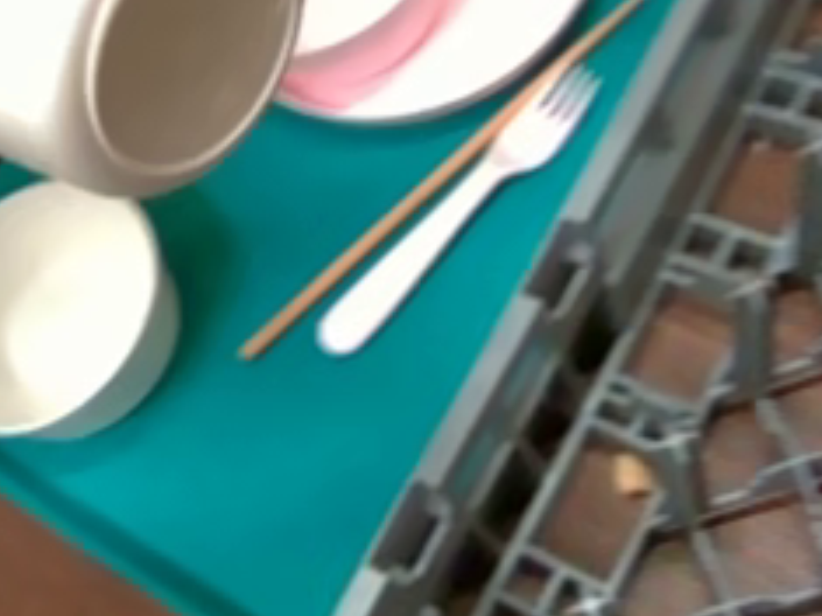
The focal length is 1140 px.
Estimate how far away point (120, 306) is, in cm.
52.8
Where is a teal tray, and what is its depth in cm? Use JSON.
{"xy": [225, 495], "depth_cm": 46.8}
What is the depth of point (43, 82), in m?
0.156
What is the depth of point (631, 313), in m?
0.417
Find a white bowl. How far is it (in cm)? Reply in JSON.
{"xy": [47, 306], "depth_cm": 54.4}
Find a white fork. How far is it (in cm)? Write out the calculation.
Pixel: (536, 131)
Edge pixels: (323, 348), (593, 78)
Apparent span = sqrt((593 - 323)^2 + (348 - 78)^2) = 382 px
Real span: about 16.6 cm
Distance = focal length * real span / apparent span = 1140 * 16.6 / 382 = 49.5 cm
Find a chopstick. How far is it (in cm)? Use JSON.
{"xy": [599, 33], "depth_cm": 50.1}
